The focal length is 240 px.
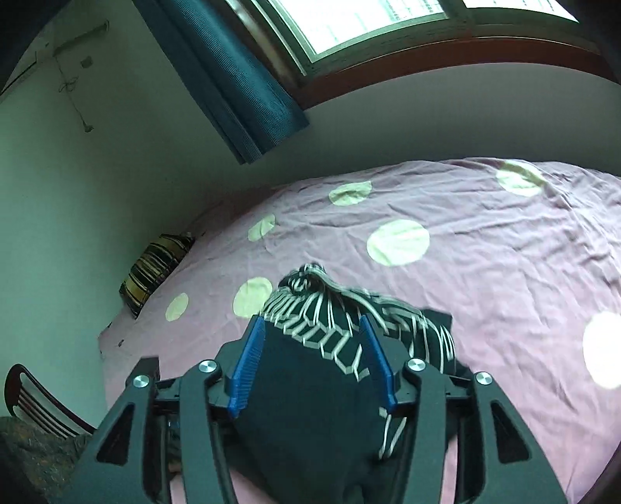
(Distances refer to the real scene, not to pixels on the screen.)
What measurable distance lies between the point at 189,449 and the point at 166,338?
0.629 meters

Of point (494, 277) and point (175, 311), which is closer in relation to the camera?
point (494, 277)

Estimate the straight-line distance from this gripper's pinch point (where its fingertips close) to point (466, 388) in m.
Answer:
0.086

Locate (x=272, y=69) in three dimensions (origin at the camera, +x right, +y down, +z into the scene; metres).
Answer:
(-0.120, -0.611, 0.567)

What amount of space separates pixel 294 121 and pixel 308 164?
17.7 cm

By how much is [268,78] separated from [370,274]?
658mm

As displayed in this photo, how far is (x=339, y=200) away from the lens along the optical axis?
0.538 meters

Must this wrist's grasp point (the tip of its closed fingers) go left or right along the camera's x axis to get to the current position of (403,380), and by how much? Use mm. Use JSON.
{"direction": "right", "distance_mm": 32}

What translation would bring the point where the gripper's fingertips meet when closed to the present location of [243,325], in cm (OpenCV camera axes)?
(-12.7, 8.3, 30.0)

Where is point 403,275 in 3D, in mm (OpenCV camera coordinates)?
(139, 19, 341)

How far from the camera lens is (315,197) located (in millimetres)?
605

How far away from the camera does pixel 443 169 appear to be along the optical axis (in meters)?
0.428

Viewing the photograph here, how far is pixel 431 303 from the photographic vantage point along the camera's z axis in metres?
0.295

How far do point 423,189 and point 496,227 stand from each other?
0.175 metres

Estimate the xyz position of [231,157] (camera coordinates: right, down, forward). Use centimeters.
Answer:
(-34.6, -45.6, 93.0)

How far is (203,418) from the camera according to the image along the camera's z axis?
2.12 inches

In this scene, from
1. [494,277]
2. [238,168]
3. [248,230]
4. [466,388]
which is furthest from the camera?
[238,168]

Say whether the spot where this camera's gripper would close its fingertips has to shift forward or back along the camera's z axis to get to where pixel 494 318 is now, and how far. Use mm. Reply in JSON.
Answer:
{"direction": "forward", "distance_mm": 101}

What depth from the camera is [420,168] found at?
46.3cm

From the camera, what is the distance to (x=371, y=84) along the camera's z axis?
0.487 metres

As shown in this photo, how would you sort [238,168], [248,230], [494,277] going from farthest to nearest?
[238,168]
[248,230]
[494,277]

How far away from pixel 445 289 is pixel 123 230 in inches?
52.17

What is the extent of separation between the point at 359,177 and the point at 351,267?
0.950ft

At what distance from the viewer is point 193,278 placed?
682mm

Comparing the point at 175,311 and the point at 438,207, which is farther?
the point at 175,311

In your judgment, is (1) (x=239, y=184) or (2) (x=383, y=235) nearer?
(2) (x=383, y=235)

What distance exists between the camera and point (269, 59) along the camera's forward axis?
54.9cm
